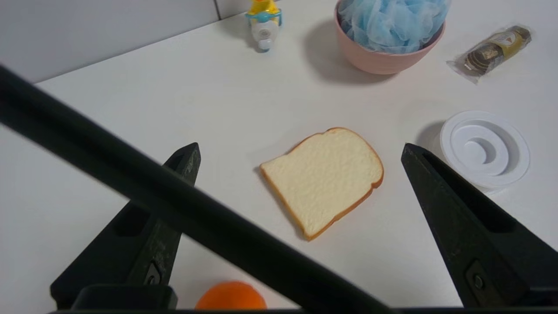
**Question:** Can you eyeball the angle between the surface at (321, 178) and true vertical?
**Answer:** 90 deg

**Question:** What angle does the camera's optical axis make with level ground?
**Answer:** 64 deg

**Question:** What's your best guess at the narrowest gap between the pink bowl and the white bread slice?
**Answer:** 9.2 cm

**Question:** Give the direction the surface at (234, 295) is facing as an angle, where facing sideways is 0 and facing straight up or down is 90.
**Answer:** 58 deg

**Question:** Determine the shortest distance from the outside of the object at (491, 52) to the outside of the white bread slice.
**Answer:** 20.9 cm

